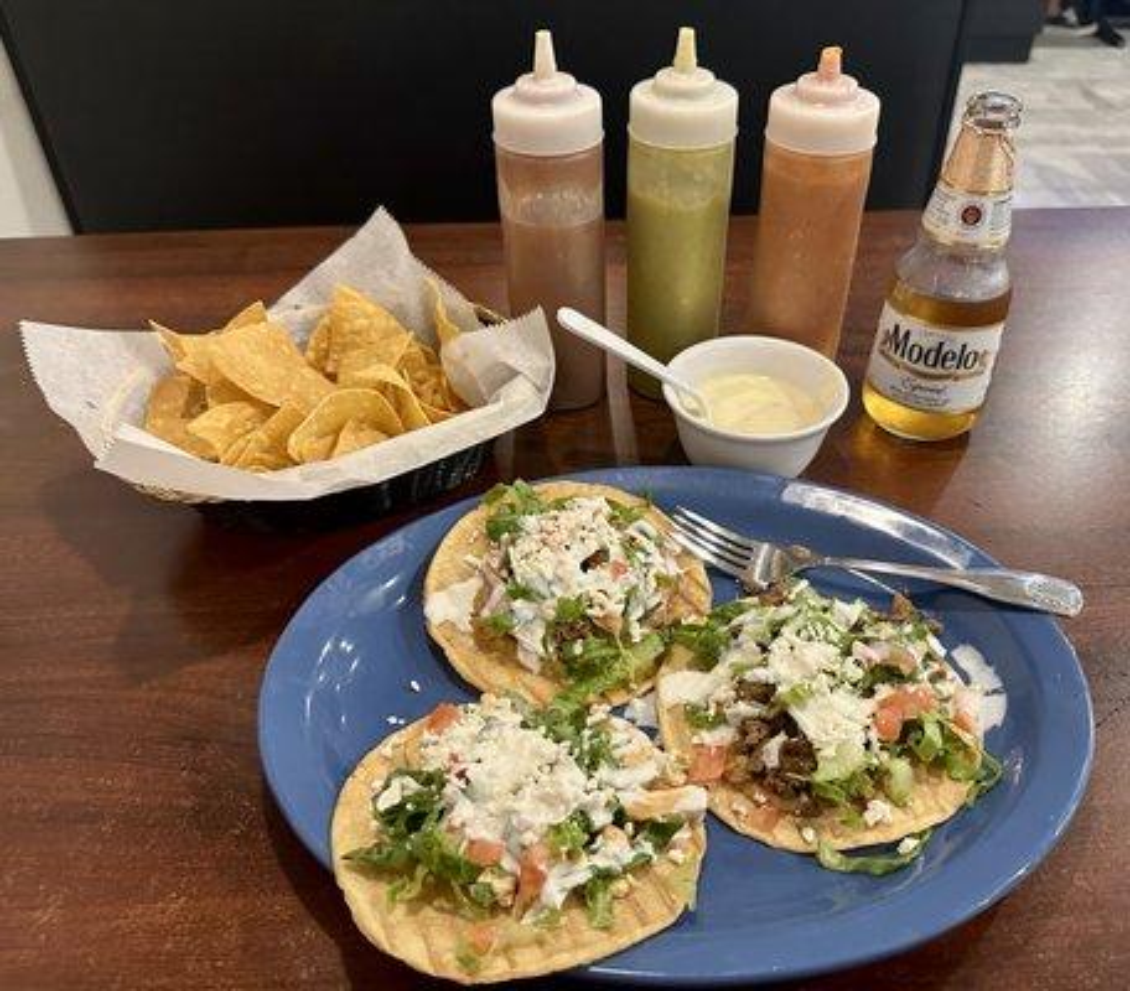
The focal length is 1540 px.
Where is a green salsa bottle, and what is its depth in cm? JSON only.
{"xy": [677, 206], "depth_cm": 83.6}
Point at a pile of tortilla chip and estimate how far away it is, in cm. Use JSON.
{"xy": [301, 390], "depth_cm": 83.8}
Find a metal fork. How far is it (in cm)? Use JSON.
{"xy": [791, 561], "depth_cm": 77.7}
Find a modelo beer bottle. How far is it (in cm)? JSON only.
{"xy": [950, 288], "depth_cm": 79.3}
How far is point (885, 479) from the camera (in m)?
0.84
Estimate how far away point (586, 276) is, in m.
0.86
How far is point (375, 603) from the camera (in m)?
0.77
